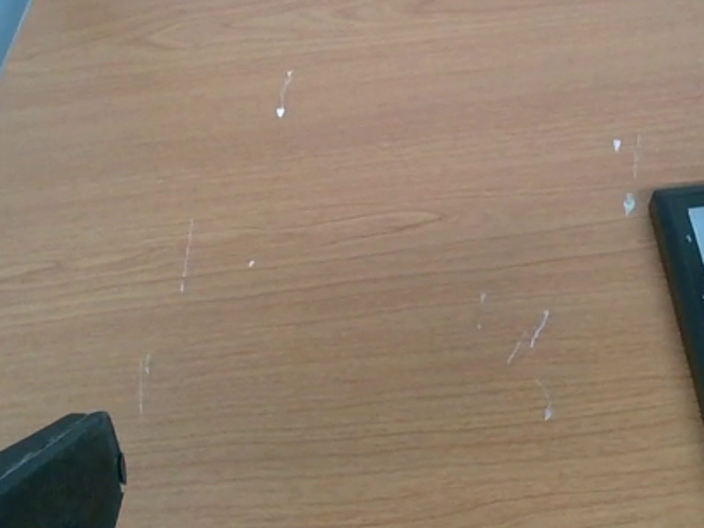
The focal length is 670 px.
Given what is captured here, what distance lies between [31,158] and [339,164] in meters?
0.211

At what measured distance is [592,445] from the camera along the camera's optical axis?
28.7 cm

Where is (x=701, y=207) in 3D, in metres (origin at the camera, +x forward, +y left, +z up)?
(0.307, -0.169, 0.027)

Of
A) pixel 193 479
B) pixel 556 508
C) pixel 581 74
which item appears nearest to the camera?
pixel 556 508

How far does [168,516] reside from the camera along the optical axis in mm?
320

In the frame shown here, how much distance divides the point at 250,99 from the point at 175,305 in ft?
0.474

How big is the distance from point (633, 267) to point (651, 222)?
0.087ft

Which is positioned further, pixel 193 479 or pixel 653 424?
pixel 193 479

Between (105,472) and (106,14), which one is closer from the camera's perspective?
(105,472)

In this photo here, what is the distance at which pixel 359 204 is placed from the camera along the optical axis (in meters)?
0.376

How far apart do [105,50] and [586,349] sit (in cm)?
39.5

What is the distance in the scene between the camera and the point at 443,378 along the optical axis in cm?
31.8

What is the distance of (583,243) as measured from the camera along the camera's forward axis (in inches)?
13.04

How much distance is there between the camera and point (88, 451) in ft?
0.306

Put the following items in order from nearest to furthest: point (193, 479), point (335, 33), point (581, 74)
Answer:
1. point (193, 479)
2. point (581, 74)
3. point (335, 33)

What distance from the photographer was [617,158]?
0.349m

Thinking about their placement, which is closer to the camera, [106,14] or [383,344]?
[383,344]

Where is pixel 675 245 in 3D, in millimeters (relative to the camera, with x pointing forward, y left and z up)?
(303, -154, 9)

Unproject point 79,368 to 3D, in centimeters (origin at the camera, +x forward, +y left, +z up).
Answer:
(36.9, 14.1, -5.3)

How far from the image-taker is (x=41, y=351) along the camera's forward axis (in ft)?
1.246

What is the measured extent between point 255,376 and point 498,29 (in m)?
0.259

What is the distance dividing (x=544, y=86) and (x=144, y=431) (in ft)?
0.944

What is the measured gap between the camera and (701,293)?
0.947 feet
